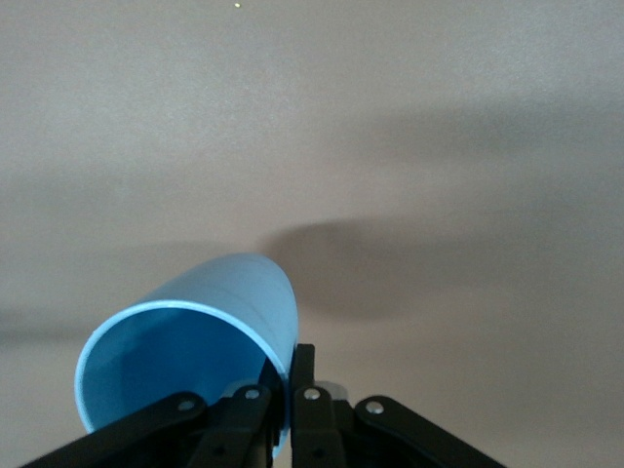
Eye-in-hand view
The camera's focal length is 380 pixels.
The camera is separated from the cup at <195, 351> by 19.7 cm.
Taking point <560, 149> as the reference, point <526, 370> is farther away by 5.0 cm.
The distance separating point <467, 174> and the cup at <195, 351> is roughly 20.2 cm.
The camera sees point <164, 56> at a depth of 24.0 cm.
